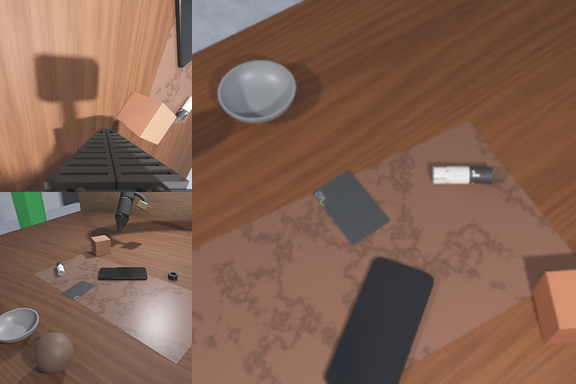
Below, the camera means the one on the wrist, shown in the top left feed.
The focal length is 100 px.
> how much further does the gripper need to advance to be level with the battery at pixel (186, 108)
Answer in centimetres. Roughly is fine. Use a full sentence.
Along where the gripper points, the separation between its tips and the battery at pixel (186, 108) is 16 cm.
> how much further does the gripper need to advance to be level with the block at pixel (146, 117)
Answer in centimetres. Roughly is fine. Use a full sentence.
Along where the gripper points, the separation between its tips and the block at pixel (146, 117) is 4 cm.
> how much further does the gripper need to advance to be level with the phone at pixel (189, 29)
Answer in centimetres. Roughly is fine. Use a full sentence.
Along where the gripper points, the separation between its tips and the phone at pixel (189, 29) is 12 cm.
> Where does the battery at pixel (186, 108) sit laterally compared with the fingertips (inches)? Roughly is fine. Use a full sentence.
Relative to the jaws, the side-to-side position of the battery at pixel (186, 108) is 9 in right.
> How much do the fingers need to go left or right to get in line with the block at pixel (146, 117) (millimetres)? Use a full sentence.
In the left-right direction, the block at pixel (146, 117) is displaced from the claw by 64 mm right.
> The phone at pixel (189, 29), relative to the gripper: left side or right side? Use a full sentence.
To bring the tool in line with the phone at pixel (189, 29), nudge it right.
